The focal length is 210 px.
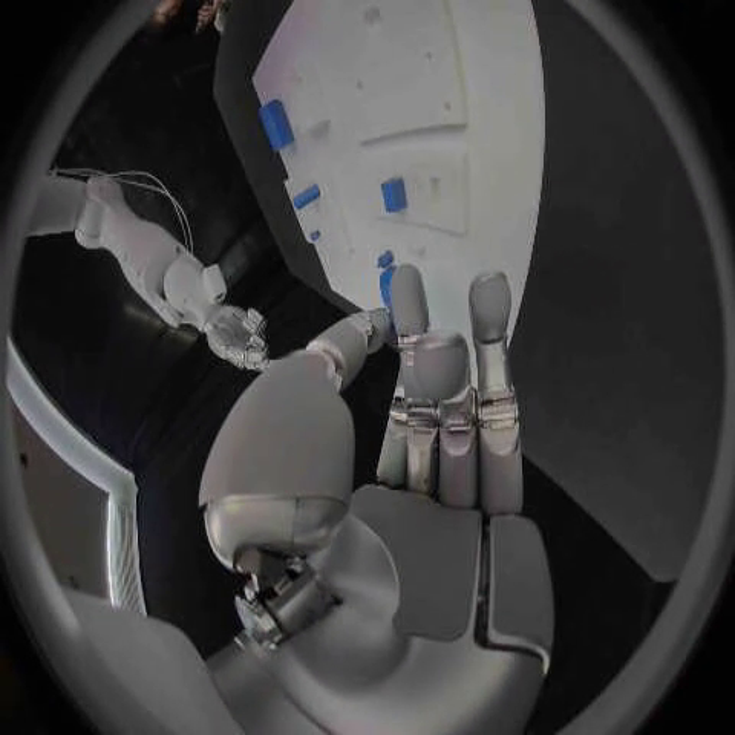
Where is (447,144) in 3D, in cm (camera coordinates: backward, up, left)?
(-10.8, 12.5, -5.5)

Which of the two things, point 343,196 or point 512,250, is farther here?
point 343,196

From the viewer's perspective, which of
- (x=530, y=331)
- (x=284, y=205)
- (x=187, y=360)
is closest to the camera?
(x=530, y=331)

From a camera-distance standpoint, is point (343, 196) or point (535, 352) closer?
point (535, 352)

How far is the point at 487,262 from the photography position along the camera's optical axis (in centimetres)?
14.4

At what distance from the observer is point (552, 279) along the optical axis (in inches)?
4.35

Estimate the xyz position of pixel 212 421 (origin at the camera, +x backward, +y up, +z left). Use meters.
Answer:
(-0.912, -0.239, 0.857)

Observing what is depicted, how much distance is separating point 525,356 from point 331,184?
0.266 m

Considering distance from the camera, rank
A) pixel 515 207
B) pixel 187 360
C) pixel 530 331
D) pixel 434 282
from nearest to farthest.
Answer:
pixel 515 207 < pixel 530 331 < pixel 434 282 < pixel 187 360

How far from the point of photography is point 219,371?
1.050m

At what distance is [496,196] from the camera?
10.8 centimetres

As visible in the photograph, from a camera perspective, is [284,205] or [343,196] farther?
[284,205]

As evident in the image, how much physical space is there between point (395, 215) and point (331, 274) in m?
0.242

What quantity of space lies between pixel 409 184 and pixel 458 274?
0.255ft

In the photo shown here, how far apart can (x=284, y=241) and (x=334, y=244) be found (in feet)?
1.014

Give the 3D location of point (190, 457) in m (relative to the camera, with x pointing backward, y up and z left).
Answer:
(-0.826, -0.392, 0.973)

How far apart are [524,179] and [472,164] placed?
3.7cm

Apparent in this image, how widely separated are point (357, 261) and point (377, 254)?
0.054 metres

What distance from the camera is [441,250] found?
0.170 meters

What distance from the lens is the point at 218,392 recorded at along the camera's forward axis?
3.237ft

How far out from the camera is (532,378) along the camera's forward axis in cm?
17.1

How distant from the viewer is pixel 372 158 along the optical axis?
6.26 inches

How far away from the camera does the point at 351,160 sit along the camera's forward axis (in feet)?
0.582
